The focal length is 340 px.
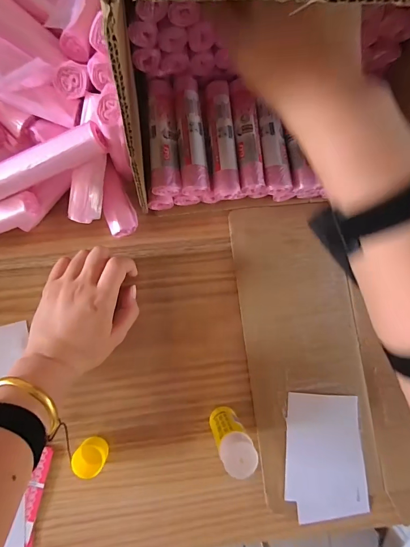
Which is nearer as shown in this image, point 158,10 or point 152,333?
point 158,10

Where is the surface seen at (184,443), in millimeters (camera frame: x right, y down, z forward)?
(-22, 189, 372)

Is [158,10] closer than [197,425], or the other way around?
[158,10]

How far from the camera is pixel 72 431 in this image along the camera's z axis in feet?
1.158

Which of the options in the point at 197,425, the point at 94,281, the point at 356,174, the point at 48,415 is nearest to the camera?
the point at 356,174

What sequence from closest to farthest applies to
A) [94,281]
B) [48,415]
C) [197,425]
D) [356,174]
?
[356,174] → [48,415] → [94,281] → [197,425]

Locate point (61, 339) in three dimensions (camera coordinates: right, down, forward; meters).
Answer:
(-0.137, 0.063, 0.320)

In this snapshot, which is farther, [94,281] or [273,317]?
[273,317]

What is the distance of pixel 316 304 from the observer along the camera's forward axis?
1.212 feet

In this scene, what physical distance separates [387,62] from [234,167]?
21.4 centimetres

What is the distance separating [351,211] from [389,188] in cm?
2.4

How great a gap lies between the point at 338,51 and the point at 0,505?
0.341 metres

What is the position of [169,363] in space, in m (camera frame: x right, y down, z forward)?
(-0.040, 0.100, 0.376)

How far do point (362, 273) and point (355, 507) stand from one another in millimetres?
297

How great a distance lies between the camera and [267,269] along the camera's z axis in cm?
38.2

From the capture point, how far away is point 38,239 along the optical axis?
374 mm

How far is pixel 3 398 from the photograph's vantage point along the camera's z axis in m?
0.259

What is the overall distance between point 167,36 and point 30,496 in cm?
46.6

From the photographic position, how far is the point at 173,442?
14.66 inches

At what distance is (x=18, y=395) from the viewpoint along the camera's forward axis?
269mm

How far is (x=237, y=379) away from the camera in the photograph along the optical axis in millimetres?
374

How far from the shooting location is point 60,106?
0.314 m

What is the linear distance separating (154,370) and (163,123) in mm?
264
